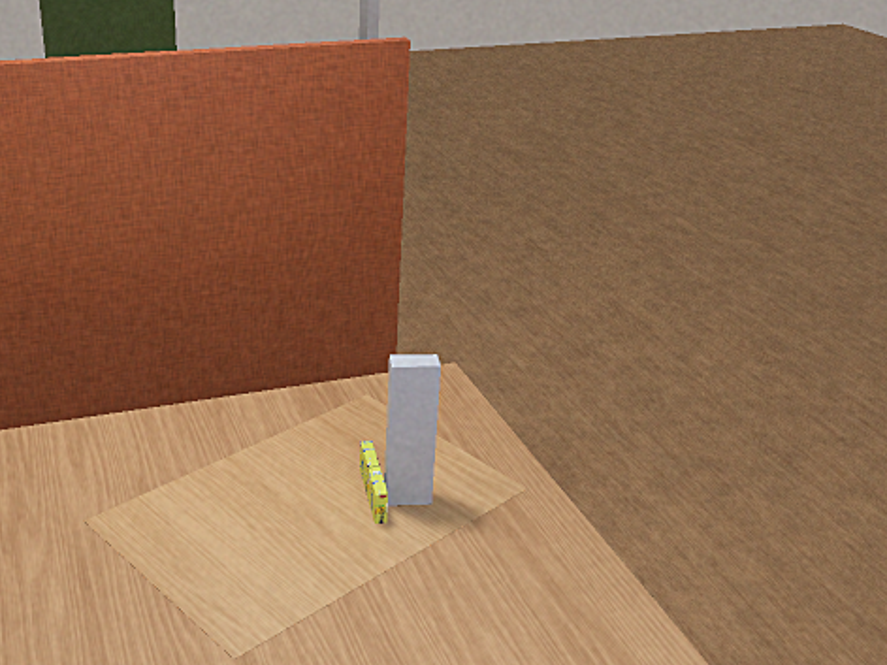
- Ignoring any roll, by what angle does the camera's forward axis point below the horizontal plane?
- Approx. 27 deg
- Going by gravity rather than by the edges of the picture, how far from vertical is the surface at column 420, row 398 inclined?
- Approx. 0 deg
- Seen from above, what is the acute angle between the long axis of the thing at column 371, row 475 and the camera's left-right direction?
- Approx. 77 deg
